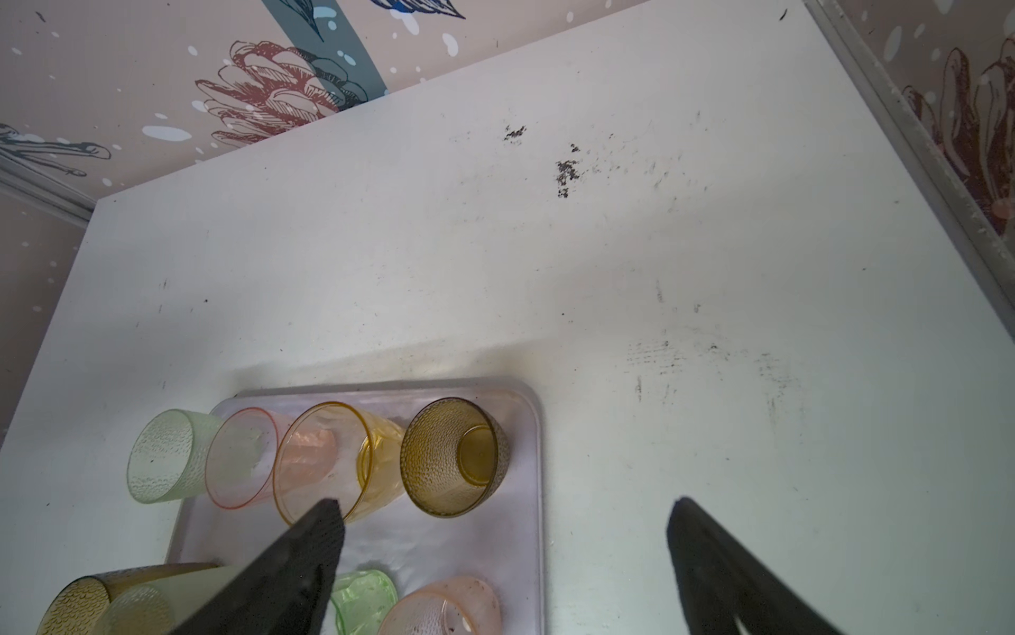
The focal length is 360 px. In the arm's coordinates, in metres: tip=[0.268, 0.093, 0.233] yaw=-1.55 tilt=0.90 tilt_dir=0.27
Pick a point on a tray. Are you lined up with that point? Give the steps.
Tray: at (488, 543)
Where the gripper would land if it went straight down: (583, 483)
Offset right in the image ≈ -0.080 m
Offset up in the image ≈ -0.042 m
Image right, in the arm's axes = (cos(yaw), sin(yaw)) = (cos(-1.55), sin(-1.55)) = (0.021, -1.000)
Image up, in the arm's axes = (-sin(yaw), cos(yaw)) = (1.000, 0.021)
Move = offset right × image right + offset up × image up = -0.080 × (0.021, -1.000) + (-0.042) × (1.000, 0.021) = (-0.044, 0.079) m
Target = tip + move = (0.268, 0.093) + (-0.044, 0.079) = (0.224, 0.172) m
Length of the move = √((-0.044)² + 0.079²) = 0.090 m
Lined up (within 0.02 m)? 0.090 ≥ 0.02, so no
